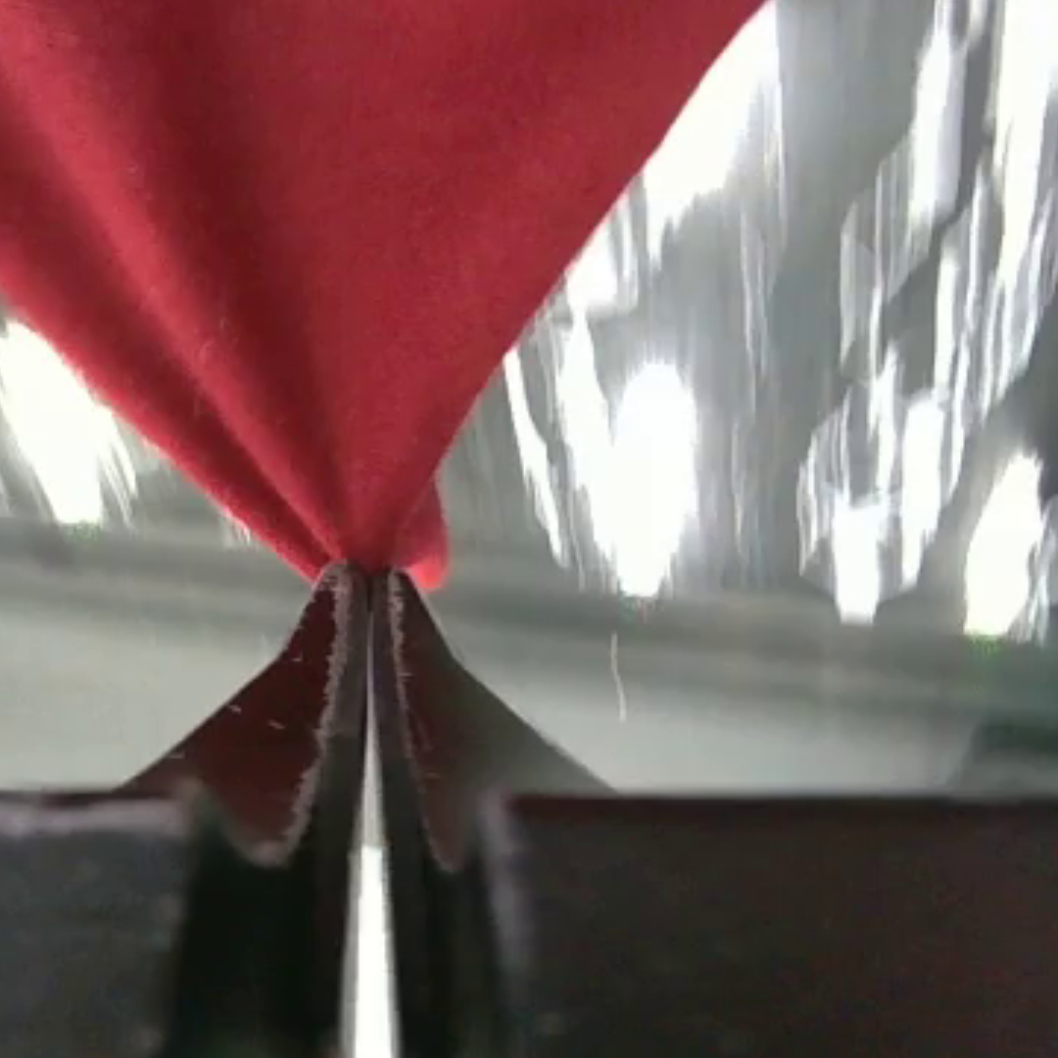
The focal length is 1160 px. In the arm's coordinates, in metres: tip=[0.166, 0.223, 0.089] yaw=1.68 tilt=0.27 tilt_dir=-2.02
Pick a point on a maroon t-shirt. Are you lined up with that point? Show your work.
Maroon t-shirt: pixel (283, 83)
Going straight down, the gripper lands at: (476, 259)
Offset right in the image ≈ -0.034 m
Offset up in the image ≈ 0.031 m
Image right, in the arm's axes = (cos(yaw), sin(yaw)) = (cos(1.68), sin(1.68)) = (-0.109, 0.994)
Image up, in the arm's axes = (-sin(yaw), cos(yaw)) = (-0.994, -0.109)
Move = offset right * image right + offset up * image up = -0.034 * (-0.109, 0.994) + 0.031 * (-0.994, -0.109) = (-0.027, -0.037) m
New position = tip + move = (0.166, 0.223) + (-0.027, -0.037) = (0.139, 0.186) m
Distance to move = sqrt((-0.027)^2 + (-0.037)^2) = 0.046 m
Lined up (within 0.02 m)? 0.046 >= 0.02, so no
